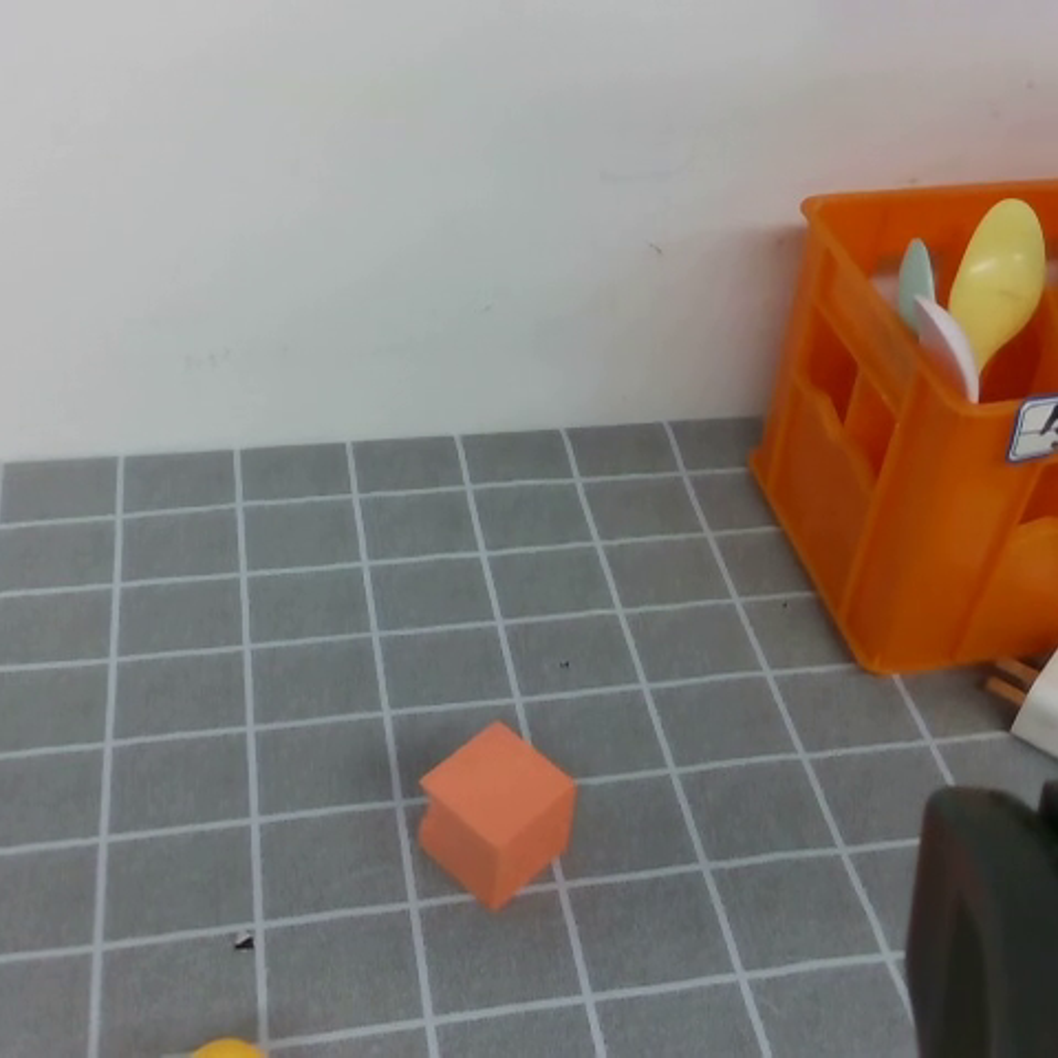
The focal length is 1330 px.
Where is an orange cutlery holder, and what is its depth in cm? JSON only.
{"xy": [955, 541], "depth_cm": 47.4}
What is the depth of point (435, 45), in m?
0.50
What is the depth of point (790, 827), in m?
0.47
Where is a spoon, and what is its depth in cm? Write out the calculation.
Pixel: (999, 285)
Edges: (960, 272), (1039, 300)
Size in pixels = √((1039 - 960)² + (300 - 272)²) = 84 px
Physical size ≈ 3.0 cm
Depth = focal length · physical size / size in pixels = 1330 · 3.0 / 84 = 47.5 cm
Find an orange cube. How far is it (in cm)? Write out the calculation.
Pixel: (499, 816)
Edges: (443, 760), (547, 865)
Size in pixels = √((547 - 443)² + (865 - 760)²) = 148 px
Physical size ≈ 5.1 cm
Depth = focal length · physical size / size in pixels = 1330 · 5.1 / 148 = 45.8 cm
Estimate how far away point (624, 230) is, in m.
0.56
